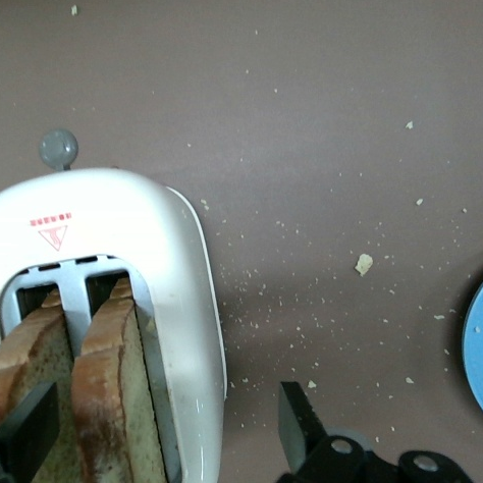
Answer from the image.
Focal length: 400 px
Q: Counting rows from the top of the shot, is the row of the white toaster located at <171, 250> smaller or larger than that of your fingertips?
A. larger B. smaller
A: B.
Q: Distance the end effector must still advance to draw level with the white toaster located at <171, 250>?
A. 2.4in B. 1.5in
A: A.
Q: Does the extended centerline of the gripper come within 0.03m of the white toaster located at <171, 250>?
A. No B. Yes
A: A.
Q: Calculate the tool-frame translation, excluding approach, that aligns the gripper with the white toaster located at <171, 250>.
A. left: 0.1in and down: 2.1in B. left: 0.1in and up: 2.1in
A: B.
